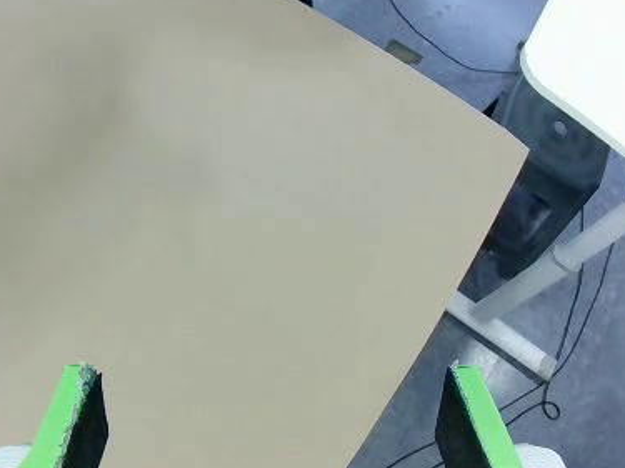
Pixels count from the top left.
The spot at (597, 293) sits 1.59 m from the camera.
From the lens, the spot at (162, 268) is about 0.50 m away.
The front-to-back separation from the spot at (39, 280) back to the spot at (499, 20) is 1.46 m.
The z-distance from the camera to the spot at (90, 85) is 0.56 m.
